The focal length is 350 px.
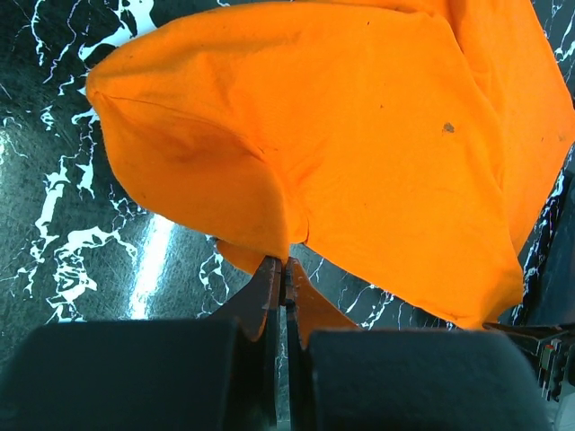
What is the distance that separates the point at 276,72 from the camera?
236 mm

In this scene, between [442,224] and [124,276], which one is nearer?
[124,276]

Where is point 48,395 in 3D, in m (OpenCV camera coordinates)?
(-0.020, 0.015, 0.029)

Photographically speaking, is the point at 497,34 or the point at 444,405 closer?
the point at 444,405

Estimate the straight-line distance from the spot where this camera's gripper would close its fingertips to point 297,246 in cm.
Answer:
15.9

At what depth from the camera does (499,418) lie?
0.094 ft

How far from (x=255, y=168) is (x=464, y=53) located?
27.4 centimetres

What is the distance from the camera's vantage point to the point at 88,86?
0.191 meters

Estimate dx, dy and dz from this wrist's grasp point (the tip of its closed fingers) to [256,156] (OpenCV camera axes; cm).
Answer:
(-2.1, -6.3, 9.5)

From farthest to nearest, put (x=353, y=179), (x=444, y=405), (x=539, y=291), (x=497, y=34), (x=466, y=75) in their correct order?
(x=539, y=291) → (x=497, y=34) → (x=466, y=75) → (x=353, y=179) → (x=444, y=405)

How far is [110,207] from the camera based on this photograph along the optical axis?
225 mm

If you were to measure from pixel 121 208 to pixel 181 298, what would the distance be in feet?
0.264

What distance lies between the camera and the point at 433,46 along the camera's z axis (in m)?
0.321

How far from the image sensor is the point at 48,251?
0.213 m

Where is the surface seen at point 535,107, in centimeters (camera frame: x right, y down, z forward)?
(32.1, -14.5, 45.0)

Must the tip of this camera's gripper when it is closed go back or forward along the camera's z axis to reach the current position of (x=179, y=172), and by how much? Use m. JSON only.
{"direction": "forward", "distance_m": 0.058}

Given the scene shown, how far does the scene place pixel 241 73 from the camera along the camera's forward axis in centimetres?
22.3

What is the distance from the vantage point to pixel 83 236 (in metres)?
0.221

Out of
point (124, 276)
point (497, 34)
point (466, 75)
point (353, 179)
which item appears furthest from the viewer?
point (497, 34)

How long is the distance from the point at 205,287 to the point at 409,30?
0.276m

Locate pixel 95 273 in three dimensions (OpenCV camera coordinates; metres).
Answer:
(-0.127, 0.036, 0.229)

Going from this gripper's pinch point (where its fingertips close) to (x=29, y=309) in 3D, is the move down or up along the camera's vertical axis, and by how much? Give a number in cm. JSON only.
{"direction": "down", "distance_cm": 3.7}

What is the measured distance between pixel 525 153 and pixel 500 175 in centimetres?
7.3

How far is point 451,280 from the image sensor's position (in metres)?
0.429

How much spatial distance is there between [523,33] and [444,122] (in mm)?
169

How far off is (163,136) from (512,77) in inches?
16.20

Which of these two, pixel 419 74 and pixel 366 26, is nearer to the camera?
pixel 366 26
